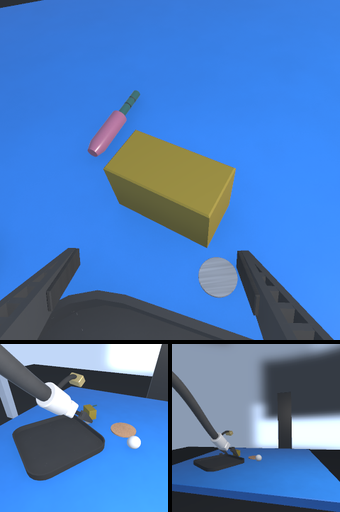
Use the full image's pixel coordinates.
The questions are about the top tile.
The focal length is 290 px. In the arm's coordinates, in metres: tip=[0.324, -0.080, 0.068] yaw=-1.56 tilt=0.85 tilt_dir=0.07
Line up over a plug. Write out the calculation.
Plug: pixel (111, 127)
Spot straight below the gripper: (159, 261)
Gap right in the image: about -0.038 m
Gap up in the image: about 0.095 m
Image right, in the arm's axes = (cos(yaw), sin(yaw)) = (cos(-1.56), sin(-1.56)) = (0.011, -1.000)
Image up, in the arm's axes = (-sin(yaw), cos(yaw)) = (1.000, 0.011)
Move = gap right * image right + gap up * image up = -0.038 * (0.011, -1.000) + 0.095 * (1.000, 0.011) = (0.095, 0.039) m
New position = tip + move = (0.324, -0.080) + (0.095, 0.039) = (0.419, -0.041) m
Length of the move = sqrt(0.095^2 + 0.039^2) = 0.103 m
Lined up to begin with (within 0.02 m)? 0.103 >= 0.02, so no
